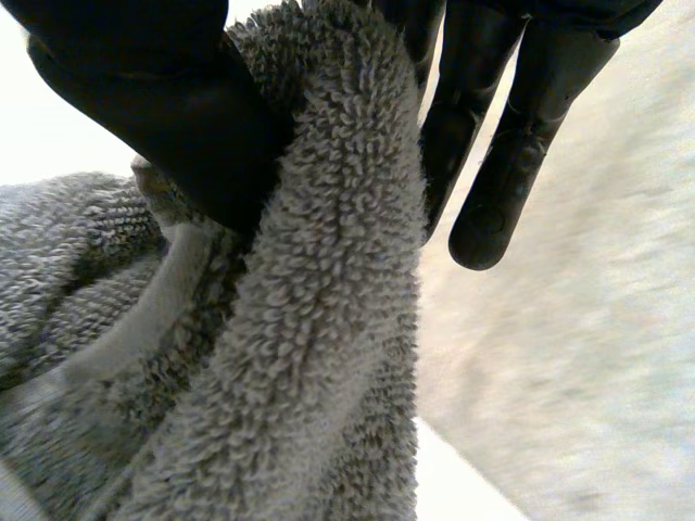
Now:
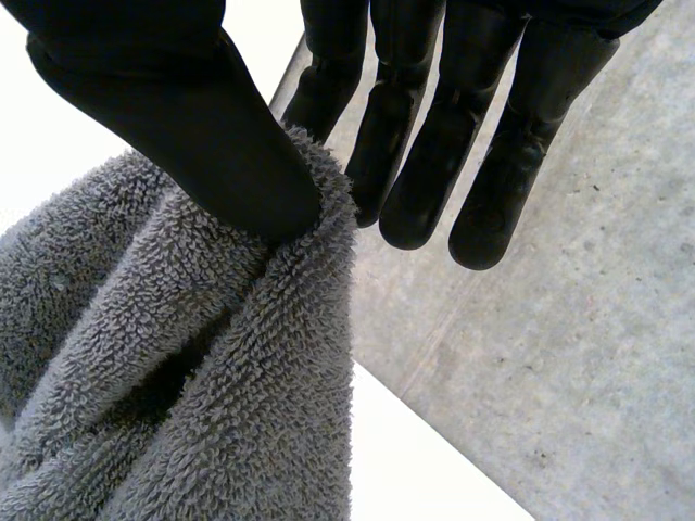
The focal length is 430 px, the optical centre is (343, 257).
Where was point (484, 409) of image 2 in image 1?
[517, 439]
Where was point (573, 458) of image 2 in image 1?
[625, 503]
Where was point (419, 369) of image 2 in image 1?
[443, 389]
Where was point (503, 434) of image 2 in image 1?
[539, 469]
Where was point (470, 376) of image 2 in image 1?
[502, 400]
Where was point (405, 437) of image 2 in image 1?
[429, 468]
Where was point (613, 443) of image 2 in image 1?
[674, 489]
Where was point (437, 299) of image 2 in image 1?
[466, 311]
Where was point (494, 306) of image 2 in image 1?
[534, 322]
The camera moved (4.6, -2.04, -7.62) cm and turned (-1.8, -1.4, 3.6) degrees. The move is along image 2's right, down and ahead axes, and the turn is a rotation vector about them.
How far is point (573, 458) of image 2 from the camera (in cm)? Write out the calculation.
Same point in image 1: (625, 503)
Lens distortion: small
With the camera's turn undone = (625, 503) rotated by (1.8, 1.4, -3.6) degrees = (650, 471)
Parallax in x = 650 − 573 = 77 px
Pixels from centre = 650 − 343 = 307 px
Depth = (focal length × move right − pixels from centre × move ahead) / parallax = (430 × 4.6 − 307 × (-7.62)) / 77 = (1978 − (-2339.34)) / 77 = 4317.34 / 77 = 56.1 cm
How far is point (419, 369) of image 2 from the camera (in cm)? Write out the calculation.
Same point in image 1: (443, 389)
Lens distortion: small
With the camera's turn undone = (443, 389) rotated by (1.8, 1.4, -3.6) degrees = (461, 368)
Parallax in x = 461 − 419 = 42 px
Pixels from centre = 461 − 343 = 118 px
Depth = (focal length × move right − pixels from centre × move ahead) / parallax = (430 × 4.6 − 118 × (-7.62)) / 42 = (1978 − (-899.16)) / 42 = 2877.16 / 42 = 68.5 cm
